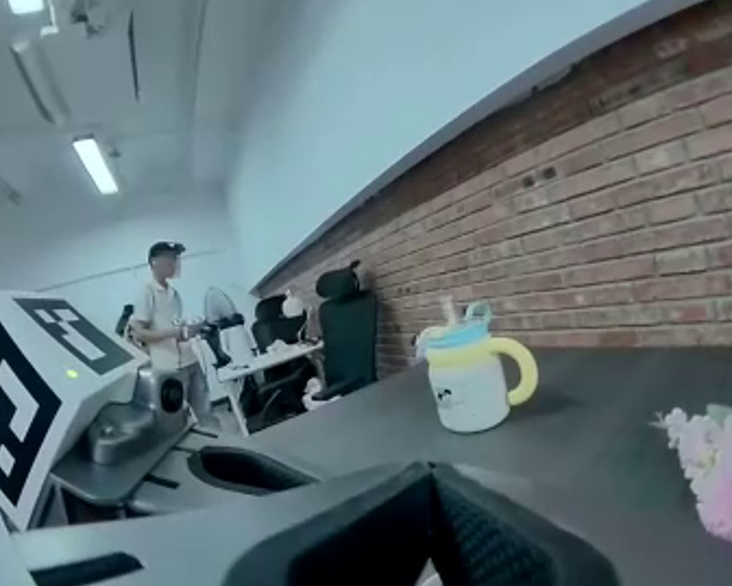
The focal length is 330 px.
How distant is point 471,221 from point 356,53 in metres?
0.837

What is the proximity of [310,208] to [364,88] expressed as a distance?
0.825m

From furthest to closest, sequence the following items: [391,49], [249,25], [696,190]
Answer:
1. [249,25]
2. [391,49]
3. [696,190]

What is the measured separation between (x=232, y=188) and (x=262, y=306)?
2.231 meters

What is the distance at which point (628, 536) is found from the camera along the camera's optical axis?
0.176m

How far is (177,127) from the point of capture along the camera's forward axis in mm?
3118

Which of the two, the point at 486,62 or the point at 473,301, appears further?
the point at 473,301

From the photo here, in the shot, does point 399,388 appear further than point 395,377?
No

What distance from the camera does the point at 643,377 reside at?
15.88 inches

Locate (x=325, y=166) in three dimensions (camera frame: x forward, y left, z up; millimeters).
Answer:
(1600, 209, 621)

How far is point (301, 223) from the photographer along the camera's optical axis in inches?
81.09

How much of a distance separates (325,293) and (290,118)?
1081mm

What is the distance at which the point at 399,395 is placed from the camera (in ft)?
2.409

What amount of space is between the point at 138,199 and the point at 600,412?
5333 millimetres

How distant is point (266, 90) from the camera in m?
2.193

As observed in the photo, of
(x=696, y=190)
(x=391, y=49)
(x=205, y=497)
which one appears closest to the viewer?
(x=205, y=497)

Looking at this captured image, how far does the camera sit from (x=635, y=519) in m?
0.187

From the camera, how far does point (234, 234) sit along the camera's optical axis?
4449 mm

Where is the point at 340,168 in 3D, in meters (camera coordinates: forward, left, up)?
(1.473, 0.123, 0.562)

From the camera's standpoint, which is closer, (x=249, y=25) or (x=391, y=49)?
(x=391, y=49)

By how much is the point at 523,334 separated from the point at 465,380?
0.594 m

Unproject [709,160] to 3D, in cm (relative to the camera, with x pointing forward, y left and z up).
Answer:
(41.4, -65.7, 28.1)

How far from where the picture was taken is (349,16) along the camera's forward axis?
1.161 meters
